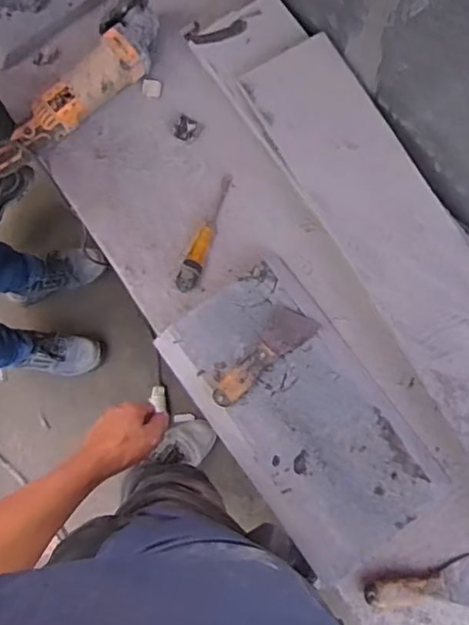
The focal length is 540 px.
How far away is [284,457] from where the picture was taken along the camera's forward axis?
0.736m

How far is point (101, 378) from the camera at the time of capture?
5.236 feet

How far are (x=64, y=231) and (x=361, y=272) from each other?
1.215 meters

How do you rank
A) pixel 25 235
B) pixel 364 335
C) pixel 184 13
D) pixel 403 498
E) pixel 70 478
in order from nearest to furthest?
1. pixel 70 478
2. pixel 403 498
3. pixel 364 335
4. pixel 184 13
5. pixel 25 235

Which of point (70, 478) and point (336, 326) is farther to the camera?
point (336, 326)

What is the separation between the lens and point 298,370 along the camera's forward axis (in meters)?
0.763

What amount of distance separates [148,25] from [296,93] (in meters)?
0.270

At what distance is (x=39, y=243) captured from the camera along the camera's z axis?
1.669 m

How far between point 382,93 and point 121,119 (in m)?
0.407

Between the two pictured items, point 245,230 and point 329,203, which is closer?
point 329,203

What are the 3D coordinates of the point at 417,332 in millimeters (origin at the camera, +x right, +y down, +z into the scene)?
(240, 26, 713)

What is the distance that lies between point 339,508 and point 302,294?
30.2cm

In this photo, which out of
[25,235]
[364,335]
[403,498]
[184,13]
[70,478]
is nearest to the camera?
[70,478]

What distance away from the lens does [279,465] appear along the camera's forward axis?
0.734 m

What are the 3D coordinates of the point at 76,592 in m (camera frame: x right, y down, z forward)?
(-0.070, 0.124, 0.237)

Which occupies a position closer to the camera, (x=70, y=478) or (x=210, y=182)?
(x=70, y=478)

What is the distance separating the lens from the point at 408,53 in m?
0.679

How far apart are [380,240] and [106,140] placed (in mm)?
462

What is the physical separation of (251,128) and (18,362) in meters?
0.976

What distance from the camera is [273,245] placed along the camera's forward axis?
82.7cm

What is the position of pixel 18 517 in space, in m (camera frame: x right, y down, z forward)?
(-0.195, 0.186, 0.488)

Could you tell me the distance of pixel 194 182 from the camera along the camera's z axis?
855 mm

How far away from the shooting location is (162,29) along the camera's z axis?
909 mm
